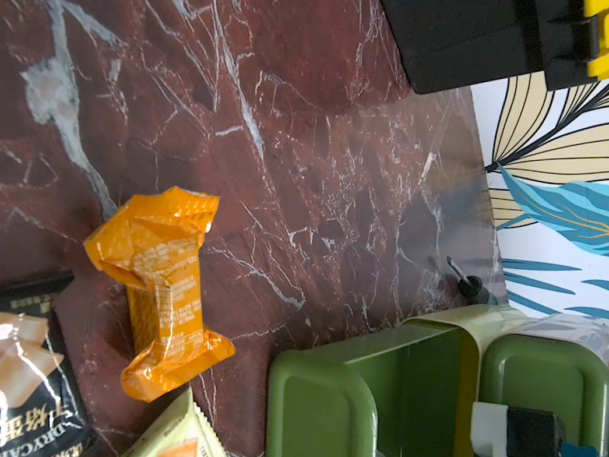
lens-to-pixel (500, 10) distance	32.7 centimeters
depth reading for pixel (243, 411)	23.1 centimeters
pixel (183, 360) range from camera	16.9 centimeters
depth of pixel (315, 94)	28.7 centimeters
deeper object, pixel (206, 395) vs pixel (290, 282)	Pixel (290, 282)
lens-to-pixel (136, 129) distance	17.3 centimeters
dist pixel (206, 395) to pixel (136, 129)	13.7 centimeters
